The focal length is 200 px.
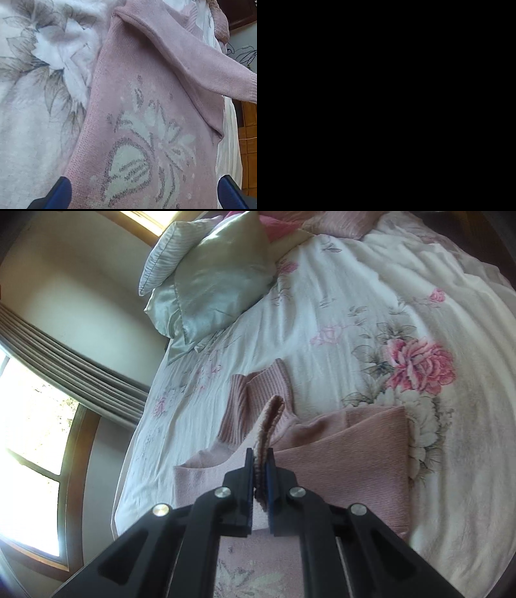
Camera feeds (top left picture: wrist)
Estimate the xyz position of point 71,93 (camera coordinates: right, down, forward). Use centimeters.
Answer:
(-5.3, -1.1, 17.7)

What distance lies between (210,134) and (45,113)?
430 millimetres

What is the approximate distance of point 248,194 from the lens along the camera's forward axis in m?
1.473

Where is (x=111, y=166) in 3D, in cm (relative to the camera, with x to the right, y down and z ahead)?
(-1.8, 6.1, 19.0)

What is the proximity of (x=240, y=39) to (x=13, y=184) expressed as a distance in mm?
2485

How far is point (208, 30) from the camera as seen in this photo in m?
0.909

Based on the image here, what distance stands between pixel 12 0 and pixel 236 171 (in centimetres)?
90.3

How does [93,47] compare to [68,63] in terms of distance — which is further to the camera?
[93,47]

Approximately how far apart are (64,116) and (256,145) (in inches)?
82.19

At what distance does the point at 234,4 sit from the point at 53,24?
1977 mm

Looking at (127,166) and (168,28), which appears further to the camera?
(168,28)

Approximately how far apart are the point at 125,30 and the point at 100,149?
0.164m

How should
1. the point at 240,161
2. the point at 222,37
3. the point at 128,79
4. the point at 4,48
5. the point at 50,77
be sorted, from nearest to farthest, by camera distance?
the point at 4,48 < the point at 50,77 < the point at 128,79 < the point at 240,161 < the point at 222,37

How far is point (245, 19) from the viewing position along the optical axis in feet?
5.356

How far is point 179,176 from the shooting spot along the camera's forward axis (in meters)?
0.298

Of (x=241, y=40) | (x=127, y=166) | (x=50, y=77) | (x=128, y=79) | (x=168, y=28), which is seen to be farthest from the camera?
(x=241, y=40)

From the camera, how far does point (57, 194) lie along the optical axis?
0.091 m

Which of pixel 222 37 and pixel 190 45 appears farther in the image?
pixel 222 37

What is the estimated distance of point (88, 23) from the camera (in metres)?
0.212

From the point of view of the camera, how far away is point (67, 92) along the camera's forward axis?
0.173 meters

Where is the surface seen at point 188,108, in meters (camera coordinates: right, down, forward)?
(0.121, 0.007, 0.383)

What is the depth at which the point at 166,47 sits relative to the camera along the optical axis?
31.3 centimetres

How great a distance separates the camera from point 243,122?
1936mm
